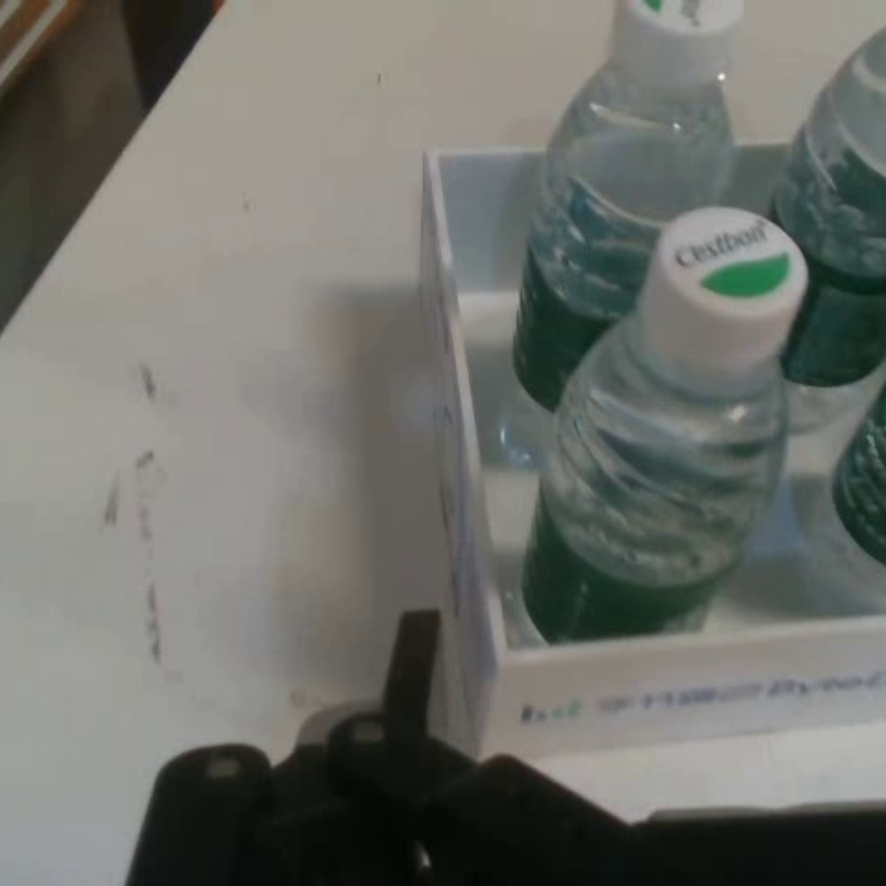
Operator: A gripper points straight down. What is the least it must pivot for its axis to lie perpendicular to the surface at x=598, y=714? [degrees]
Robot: 89°.
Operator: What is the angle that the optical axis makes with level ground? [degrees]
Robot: 55°.
